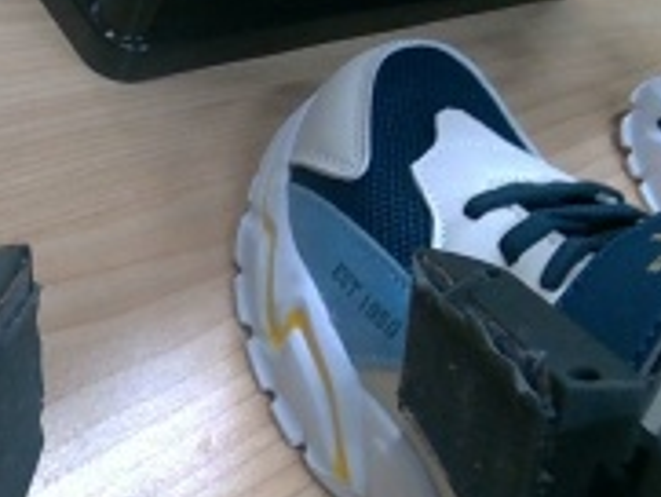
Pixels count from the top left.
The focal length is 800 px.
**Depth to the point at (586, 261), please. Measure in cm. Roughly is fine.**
16 cm

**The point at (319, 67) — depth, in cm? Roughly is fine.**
29 cm

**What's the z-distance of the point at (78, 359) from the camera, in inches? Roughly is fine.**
7 in

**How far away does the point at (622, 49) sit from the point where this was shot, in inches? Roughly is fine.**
16 in

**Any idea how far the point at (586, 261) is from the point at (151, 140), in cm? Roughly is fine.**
12 cm

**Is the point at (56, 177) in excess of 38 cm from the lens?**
no

